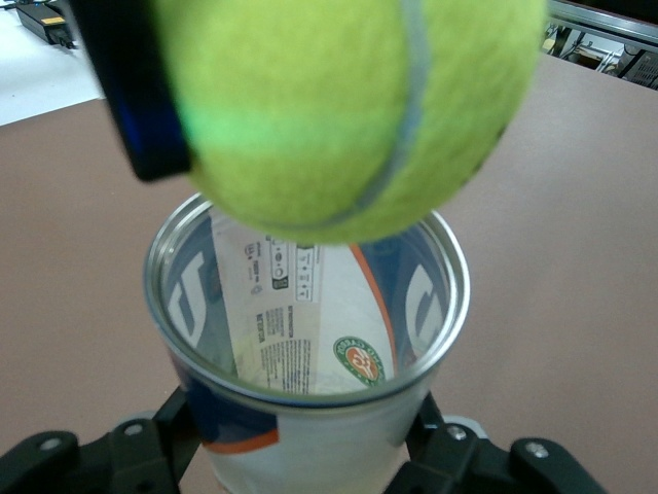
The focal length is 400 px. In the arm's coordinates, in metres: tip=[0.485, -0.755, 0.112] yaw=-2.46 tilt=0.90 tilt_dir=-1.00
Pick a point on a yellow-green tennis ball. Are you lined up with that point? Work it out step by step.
Yellow-green tennis ball: at (336, 117)
Spot straight below the gripper: (294, 484)
Error right in the picture ≈ -0.003 m
Error up in the picture ≈ -0.015 m (measured parallel to the ground, though from here the point appears above the landing spot)
Picture right, in the arm's axes = (cos(yaw), sin(yaw)) = (cos(-2.46), sin(-2.46)) = (-0.777, -0.630)
Picture up, in the arm's axes = (-sin(yaw), cos(yaw)) = (0.630, -0.777)
Move = error right * picture right + error up * picture up = -0.003 * (-0.777, -0.630) + (-0.015) * (0.630, -0.777) = (-0.007, 0.014) m
New position = tip + move = (0.485, -0.755) + (-0.007, 0.014) = (0.478, -0.741) m
Distance to move = sqrt((-0.007)^2 + 0.014^2) = 0.016 m
Lined up (within 0.02 m)? 0.016 < 0.02, so yes
